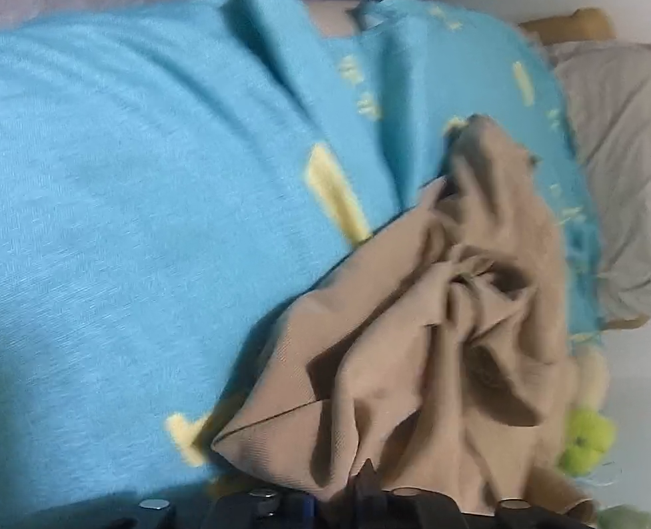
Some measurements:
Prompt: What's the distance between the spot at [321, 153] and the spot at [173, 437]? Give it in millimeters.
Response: 123

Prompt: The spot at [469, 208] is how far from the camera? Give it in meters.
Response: 0.281

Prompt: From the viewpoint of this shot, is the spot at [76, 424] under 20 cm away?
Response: Yes.

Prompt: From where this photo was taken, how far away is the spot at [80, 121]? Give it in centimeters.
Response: 12.9

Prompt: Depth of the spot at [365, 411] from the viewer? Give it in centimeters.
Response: 16.0

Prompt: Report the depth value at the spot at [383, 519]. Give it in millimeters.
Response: 97

